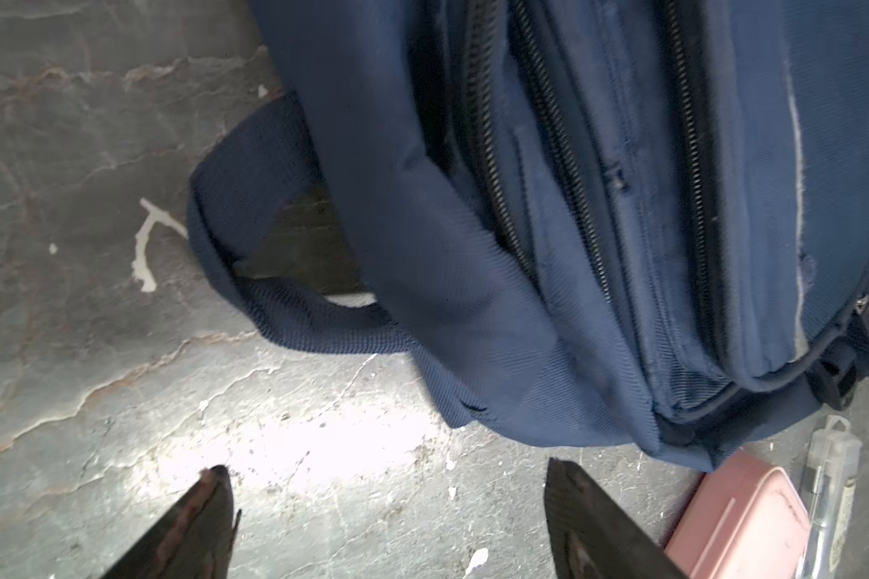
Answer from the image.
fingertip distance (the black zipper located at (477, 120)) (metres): 0.085
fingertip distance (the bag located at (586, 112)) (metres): 0.102
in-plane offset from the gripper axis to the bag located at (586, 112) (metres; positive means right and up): 0.053, 0.069
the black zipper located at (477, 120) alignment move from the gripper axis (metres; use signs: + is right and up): 0.022, 0.068
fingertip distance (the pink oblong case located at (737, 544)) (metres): 0.261
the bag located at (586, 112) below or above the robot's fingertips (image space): above
